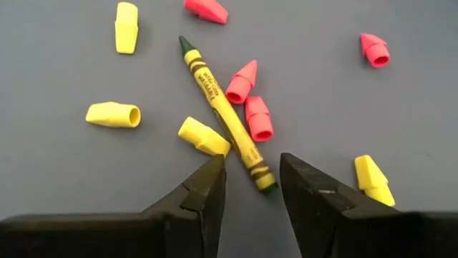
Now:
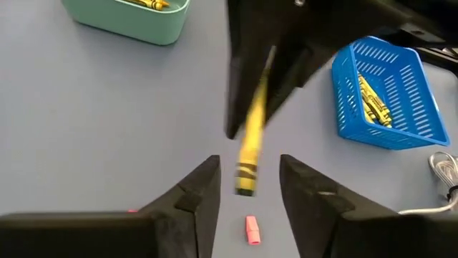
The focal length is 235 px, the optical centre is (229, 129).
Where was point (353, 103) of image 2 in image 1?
out of view
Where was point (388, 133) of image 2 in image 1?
out of view
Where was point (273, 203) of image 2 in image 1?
[399, 24]
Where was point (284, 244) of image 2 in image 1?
[420, 75]
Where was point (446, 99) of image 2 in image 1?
out of view
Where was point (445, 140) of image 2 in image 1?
out of view
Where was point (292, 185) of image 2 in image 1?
on the gripper
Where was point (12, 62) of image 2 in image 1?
out of view
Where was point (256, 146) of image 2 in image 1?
moved
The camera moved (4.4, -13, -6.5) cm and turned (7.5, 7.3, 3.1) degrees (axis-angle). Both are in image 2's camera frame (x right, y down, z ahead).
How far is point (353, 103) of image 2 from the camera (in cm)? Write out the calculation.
Match in image 1: out of view, so can't triangulate
Depth ≈ 27.2 cm
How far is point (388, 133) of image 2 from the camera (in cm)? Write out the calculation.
Match in image 1: out of view, so can't triangulate
Depth ≈ 25.7 cm
